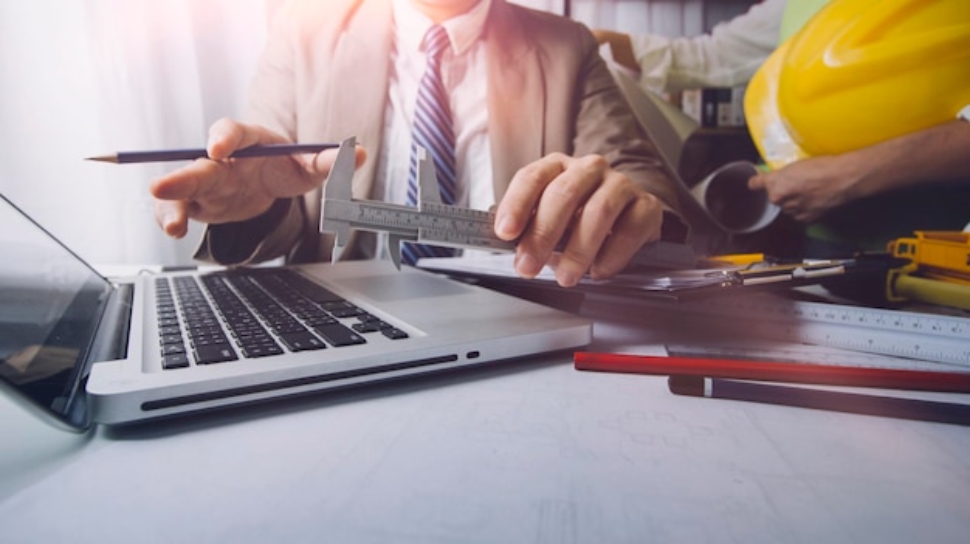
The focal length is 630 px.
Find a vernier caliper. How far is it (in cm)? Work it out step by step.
Location: (434, 219)
Endpoints: (326, 197), (694, 262)
Span in pixels = √((694 - 326)² + (262 - 197)²) = 374 px
True span ≈ 19.5 cm
Depth = focal length × true span / span in pixels = 630 × 19.5 / 374 = 32.8 cm
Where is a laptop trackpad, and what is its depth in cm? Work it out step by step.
Location: (403, 287)
Endpoints: (341, 284), (467, 289)
Span in pixels = √((467 - 341)² + (289 - 284)²) = 126 px
True span ≈ 8.4 cm
Depth = focal length × true span / span in pixels = 630 × 8.4 / 126 = 42.0 cm
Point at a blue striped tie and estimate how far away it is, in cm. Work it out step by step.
Location: (433, 140)
Endpoints: (426, 254), (436, 25)
Span in pixels = √((436 - 426)² + (254 - 25)²) = 229 px
True span ≈ 24.2 cm
Depth = focal length × true span / span in pixels = 630 × 24.2 / 229 = 66.6 cm
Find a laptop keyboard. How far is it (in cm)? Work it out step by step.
Location: (254, 318)
Endpoints: (158, 318), (406, 333)
Span in pixels = √((406 - 158)² + (333 - 318)²) = 248 px
True span ≈ 13.0 cm
Depth = focal length × true span / span in pixels = 630 × 13.0 / 248 = 33.0 cm
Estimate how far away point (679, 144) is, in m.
0.659
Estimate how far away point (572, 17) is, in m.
0.672
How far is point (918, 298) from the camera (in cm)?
41.0
